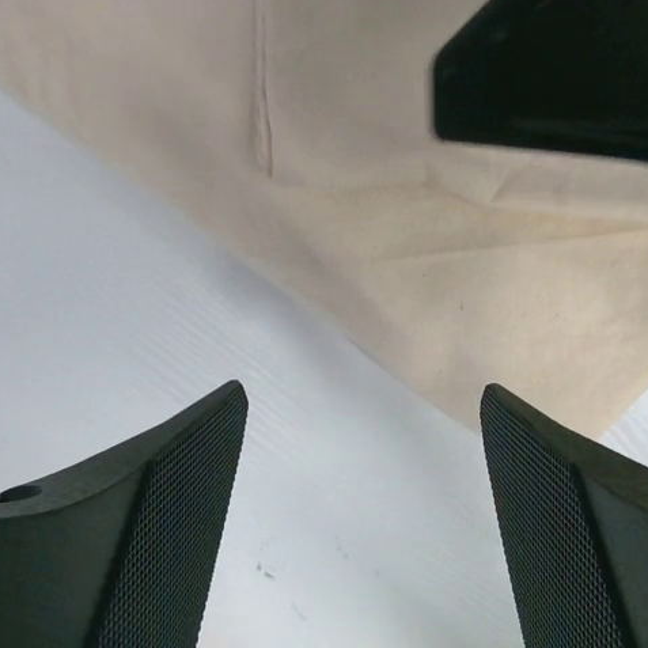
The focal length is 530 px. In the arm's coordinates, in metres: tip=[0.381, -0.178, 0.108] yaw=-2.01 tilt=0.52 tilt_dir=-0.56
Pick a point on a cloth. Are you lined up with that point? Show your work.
Cloth: pixel (557, 277)
Going straight down, the gripper lands at: (352, 324)
Error right in the image ~ 0.076 m
Error up in the image ~ 0.020 m
Image right, in the arm's axes = (cos(yaw), sin(yaw)) = (cos(-2.01), sin(-2.01)) = (-0.425, -0.905)
Image up, in the arm's axes = (-sin(yaw), cos(yaw)) = (0.905, -0.425)
Move = error right * image right + error up * image up = 0.076 * (-0.425, -0.905) + 0.020 * (0.905, -0.425) = (-0.014, -0.077) m
Target = tip + move = (0.381, -0.178) + (-0.014, -0.077) = (0.367, -0.255) m
Length of the move = sqrt((-0.014)**2 + (-0.077)**2) = 0.078 m
Lined up (within 0.02 m)? 0.078 >= 0.02, so no
